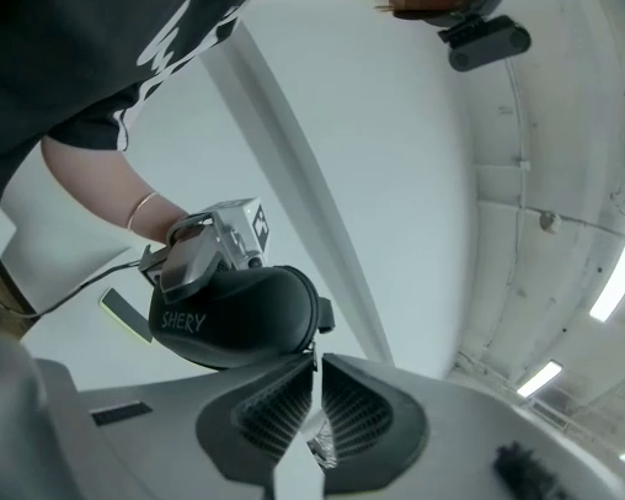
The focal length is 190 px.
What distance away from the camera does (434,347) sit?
1929 mm

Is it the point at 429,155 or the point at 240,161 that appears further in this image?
the point at 429,155

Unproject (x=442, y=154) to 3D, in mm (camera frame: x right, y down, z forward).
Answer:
(857, -649, 1009)

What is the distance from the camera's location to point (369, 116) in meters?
0.69

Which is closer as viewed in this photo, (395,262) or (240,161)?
(240,161)

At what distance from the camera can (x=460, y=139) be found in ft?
3.61

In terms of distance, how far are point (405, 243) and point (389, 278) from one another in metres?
0.23

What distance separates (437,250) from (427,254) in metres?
0.16

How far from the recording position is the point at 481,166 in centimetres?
121.5

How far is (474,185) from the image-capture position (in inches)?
53.81

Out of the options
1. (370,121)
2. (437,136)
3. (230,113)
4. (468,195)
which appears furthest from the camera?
(468,195)

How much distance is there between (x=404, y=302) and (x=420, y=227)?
52.3 cm

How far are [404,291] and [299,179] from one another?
3.113ft

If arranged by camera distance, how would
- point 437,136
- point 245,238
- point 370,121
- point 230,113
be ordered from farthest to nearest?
1. point 437,136
2. point 370,121
3. point 230,113
4. point 245,238

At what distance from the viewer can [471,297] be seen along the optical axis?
7.154 feet

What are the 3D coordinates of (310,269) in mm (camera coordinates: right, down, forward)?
(-9, 94, 912)

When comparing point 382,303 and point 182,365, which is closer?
point 182,365

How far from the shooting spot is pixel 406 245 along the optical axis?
1.02 metres

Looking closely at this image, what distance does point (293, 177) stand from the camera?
761mm

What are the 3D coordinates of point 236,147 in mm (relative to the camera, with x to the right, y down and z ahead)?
(-283, -384, 624)

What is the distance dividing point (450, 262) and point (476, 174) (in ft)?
2.98

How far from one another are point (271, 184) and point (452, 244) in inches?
59.28

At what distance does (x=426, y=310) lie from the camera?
141.0cm
